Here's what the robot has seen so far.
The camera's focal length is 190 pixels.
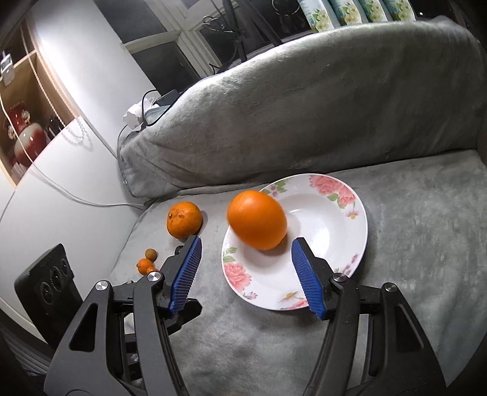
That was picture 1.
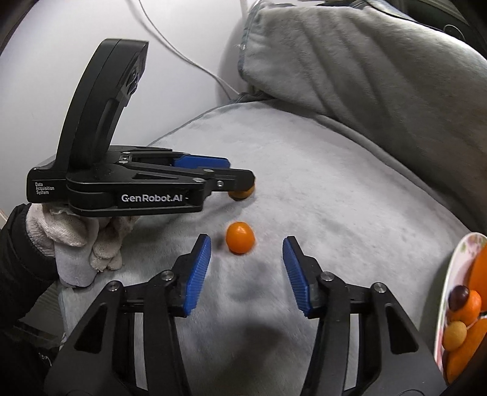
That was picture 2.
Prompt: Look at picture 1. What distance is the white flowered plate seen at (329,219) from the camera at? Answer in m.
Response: Around 0.208 m.

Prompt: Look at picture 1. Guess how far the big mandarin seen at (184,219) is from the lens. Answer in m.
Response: Estimated at 0.313 m.

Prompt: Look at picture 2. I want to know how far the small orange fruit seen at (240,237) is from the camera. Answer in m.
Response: Roughly 0.140 m from the viewpoint.

